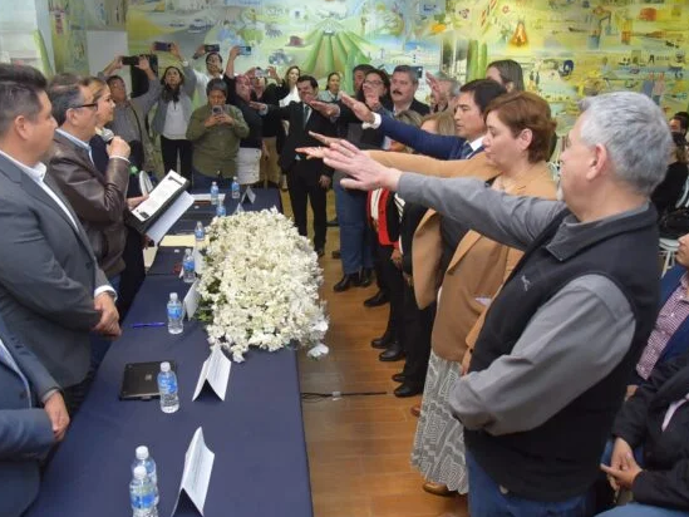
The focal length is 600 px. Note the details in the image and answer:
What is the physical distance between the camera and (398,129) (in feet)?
9.47

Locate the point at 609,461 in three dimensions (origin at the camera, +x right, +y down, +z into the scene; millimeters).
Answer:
(948, 726, 2124)

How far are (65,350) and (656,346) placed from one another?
2.27 metres

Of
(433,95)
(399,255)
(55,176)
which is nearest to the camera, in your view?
(55,176)

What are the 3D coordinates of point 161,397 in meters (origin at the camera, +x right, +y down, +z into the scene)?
(-0.57, 0.43, 1.82)

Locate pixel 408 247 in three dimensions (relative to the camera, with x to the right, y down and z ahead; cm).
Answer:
(32, -5, 295)

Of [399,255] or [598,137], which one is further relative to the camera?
[399,255]

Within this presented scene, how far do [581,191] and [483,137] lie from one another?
1.15 m

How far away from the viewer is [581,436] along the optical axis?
4.46ft

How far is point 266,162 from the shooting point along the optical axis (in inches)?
307

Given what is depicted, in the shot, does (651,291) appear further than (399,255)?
No

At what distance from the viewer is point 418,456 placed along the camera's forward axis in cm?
252

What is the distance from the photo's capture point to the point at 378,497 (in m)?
2.56

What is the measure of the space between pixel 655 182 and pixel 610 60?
323 inches

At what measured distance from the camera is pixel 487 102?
247 centimetres

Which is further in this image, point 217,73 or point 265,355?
point 217,73

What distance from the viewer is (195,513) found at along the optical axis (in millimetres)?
1383

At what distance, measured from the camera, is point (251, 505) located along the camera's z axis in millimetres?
1411

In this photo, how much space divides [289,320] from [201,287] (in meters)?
0.43

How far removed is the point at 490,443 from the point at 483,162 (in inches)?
44.1

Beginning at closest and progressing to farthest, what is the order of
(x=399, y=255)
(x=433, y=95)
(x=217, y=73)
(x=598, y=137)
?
(x=598, y=137)
(x=399, y=255)
(x=433, y=95)
(x=217, y=73)

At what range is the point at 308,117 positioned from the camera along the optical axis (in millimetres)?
5175

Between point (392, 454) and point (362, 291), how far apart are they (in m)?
2.17
